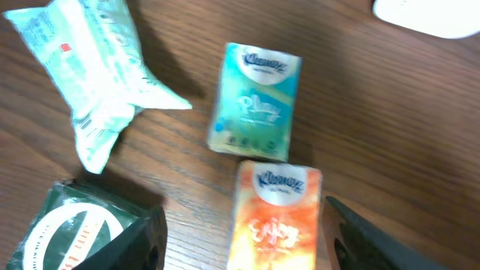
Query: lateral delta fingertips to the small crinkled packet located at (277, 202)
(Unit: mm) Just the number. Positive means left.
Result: -24
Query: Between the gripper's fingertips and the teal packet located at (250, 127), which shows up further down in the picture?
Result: the gripper's fingertips
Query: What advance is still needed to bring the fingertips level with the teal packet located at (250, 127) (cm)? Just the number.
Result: 6.9
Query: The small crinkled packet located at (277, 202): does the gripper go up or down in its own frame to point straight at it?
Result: down
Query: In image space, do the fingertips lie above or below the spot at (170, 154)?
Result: below
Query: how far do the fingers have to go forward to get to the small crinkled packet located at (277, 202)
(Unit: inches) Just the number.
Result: 1.7
